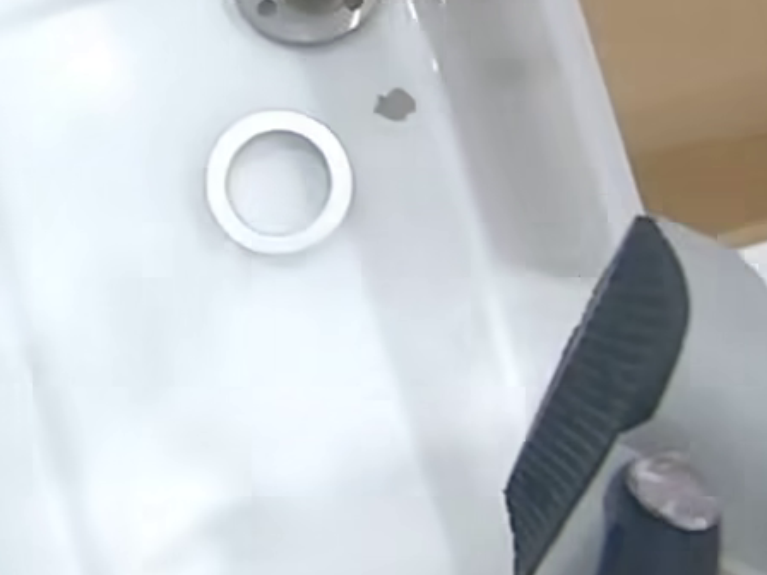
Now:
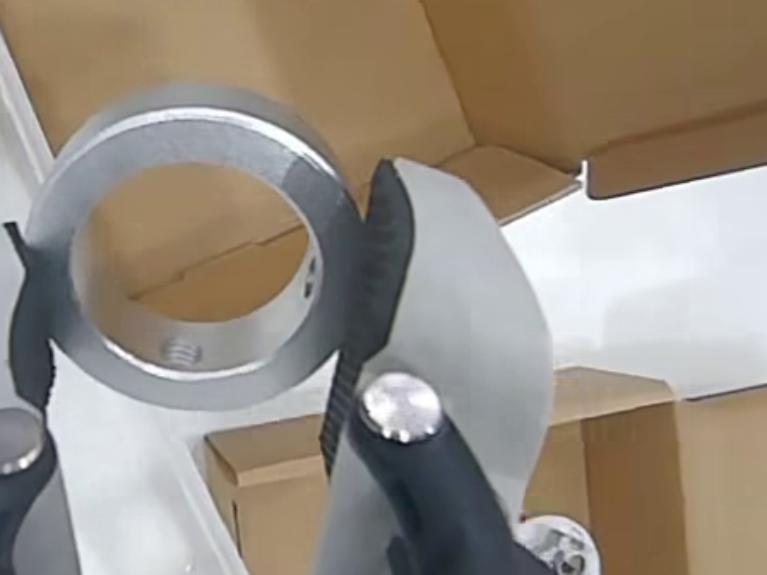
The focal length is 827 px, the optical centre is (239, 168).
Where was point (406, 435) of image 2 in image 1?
moved
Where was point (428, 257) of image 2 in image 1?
moved
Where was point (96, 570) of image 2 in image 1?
[441, 564]
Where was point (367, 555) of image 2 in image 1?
on the gripper
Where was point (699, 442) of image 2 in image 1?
out of view
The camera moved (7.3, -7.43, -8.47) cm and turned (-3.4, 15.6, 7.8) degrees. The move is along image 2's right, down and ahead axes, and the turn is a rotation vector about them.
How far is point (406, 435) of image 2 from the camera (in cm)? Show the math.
In image 1: it moved, so can't triangulate
Estimated depth ≈ 8.3 cm
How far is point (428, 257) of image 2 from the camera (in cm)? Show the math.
In image 1: it moved, so can't triangulate
Estimated depth ≈ 10.0 cm
